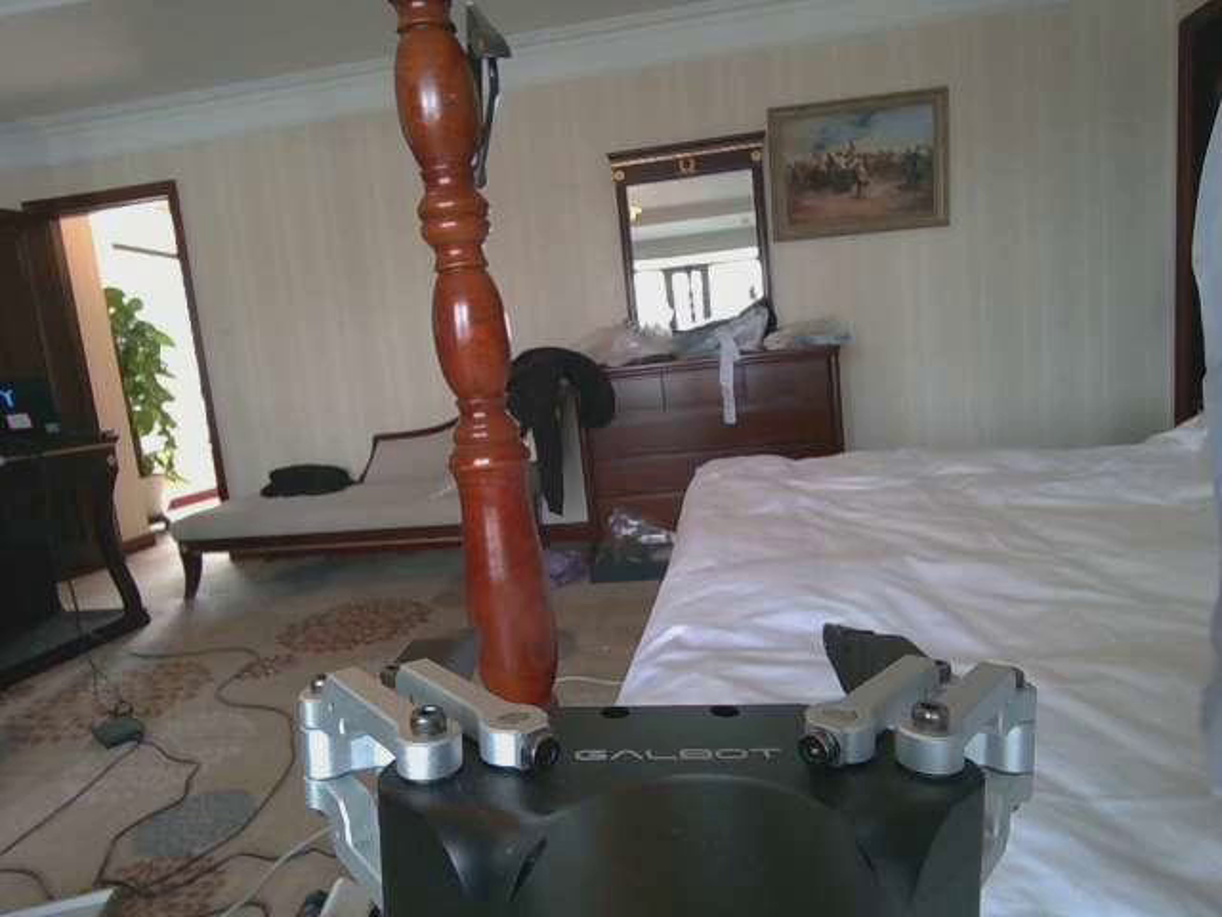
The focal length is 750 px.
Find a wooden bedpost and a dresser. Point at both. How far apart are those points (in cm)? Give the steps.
Wooden bedpost: at (434, 85), depth ~ 73.0 cm
Dresser: at (669, 428), depth ~ 336.7 cm
Difference in the image plane ~ 46.5 cm
Depth difference = 336.7 - 73.0 = 263.7 cm
Straight-line distance = sqrt(difference in the image plane**2 + depth difference**2) = sqrt(46.5**2 + 263.7**2) = 267.8 cm
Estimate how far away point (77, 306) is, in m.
4.40
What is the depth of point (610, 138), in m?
3.69
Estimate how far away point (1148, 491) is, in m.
1.23
